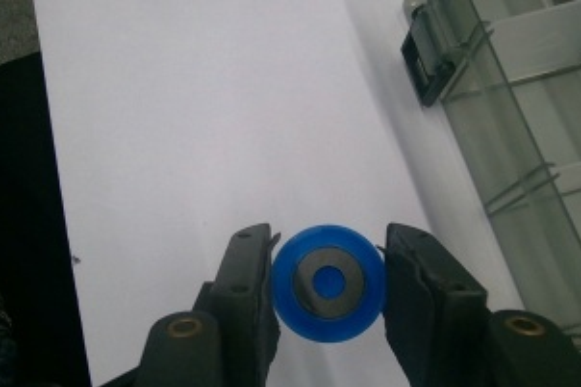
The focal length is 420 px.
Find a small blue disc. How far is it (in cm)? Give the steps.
Location: (308, 322)
Opposite edges: (328, 226), (328, 341)
Size in pixels = 341 - 226 = 115 px
Real size: about 2.4 cm
Distance = focal length * real size / size in pixels = 420 * 2.4 / 115 = 8.8 cm
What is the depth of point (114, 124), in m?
0.16
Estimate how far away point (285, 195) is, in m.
0.15
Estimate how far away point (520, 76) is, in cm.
16.1
